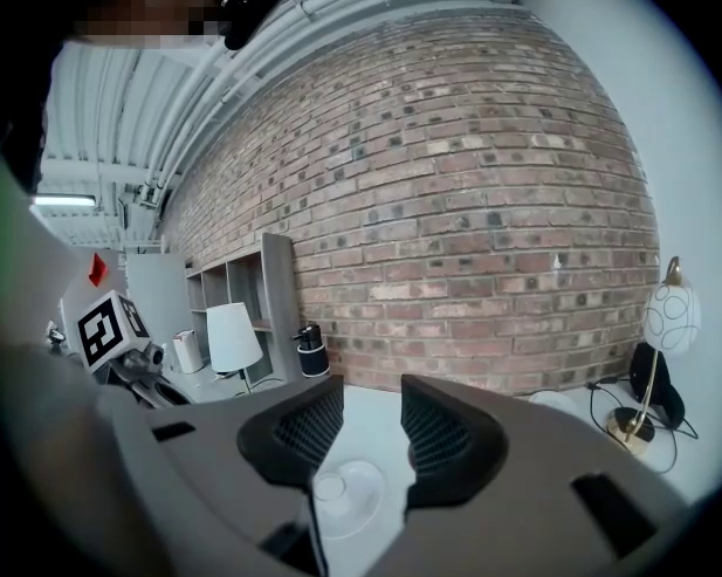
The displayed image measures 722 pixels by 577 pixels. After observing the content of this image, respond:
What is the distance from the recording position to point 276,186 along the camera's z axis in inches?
26.97

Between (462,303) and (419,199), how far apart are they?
31.5 cm

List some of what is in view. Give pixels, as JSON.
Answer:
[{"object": "dish", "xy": [357, 493]}, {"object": "cup", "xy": [330, 487]}]

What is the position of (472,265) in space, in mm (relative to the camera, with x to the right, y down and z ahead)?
(292, -63, 416)

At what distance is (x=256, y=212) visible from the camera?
0.76 meters

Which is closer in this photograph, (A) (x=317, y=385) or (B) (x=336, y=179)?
(A) (x=317, y=385)

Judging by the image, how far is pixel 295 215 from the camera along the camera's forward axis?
0.65 metres

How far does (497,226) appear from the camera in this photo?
1.233 feet

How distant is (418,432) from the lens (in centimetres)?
7.9

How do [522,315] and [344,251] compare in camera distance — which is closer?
[522,315]

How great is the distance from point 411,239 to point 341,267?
0.24 metres

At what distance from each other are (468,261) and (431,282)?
0.12 meters

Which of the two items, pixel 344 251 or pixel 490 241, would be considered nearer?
pixel 490 241

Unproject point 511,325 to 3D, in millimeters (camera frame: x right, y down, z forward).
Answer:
(407, 101, 382)

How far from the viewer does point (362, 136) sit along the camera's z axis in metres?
0.50

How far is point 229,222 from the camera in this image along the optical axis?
876mm

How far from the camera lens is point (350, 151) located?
526 millimetres

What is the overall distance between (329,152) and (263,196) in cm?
38.2
